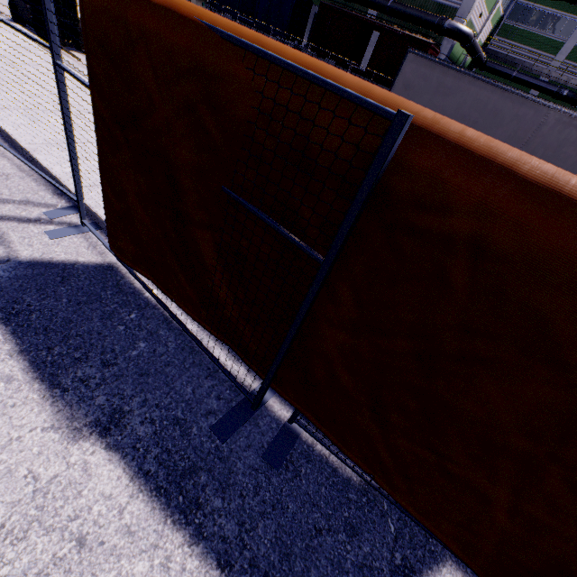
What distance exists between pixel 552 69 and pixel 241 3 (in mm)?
35614

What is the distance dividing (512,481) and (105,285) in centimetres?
342

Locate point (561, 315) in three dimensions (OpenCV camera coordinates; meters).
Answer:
(0.98, 0.10, 1.04)

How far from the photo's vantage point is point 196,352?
8.73 ft

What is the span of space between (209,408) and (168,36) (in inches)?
94.6

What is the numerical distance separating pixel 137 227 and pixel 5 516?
1.93 m

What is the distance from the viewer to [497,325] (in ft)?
3.83

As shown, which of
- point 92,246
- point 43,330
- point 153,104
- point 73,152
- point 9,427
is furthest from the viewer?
point 92,246

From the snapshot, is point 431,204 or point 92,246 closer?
point 431,204

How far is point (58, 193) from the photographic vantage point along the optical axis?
3664 millimetres

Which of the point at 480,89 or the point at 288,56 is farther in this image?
the point at 480,89

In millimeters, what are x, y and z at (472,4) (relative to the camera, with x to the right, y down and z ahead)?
(15238, -23434, 23844)

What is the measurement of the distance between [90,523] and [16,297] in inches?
77.1

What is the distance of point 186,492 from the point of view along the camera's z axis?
6.22 ft

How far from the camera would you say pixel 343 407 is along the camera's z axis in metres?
1.88

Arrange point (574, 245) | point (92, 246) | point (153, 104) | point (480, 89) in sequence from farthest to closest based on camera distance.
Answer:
point (480, 89)
point (92, 246)
point (153, 104)
point (574, 245)

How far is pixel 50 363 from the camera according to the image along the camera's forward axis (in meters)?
2.20

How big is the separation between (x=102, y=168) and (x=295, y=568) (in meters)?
3.11

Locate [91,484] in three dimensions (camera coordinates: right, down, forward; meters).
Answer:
(-1.22, 1.21, 1.78)

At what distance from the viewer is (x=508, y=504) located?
1.47 meters

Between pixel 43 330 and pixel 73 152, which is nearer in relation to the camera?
pixel 43 330

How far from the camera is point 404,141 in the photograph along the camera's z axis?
3.57 feet

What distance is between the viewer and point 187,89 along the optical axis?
1518 millimetres
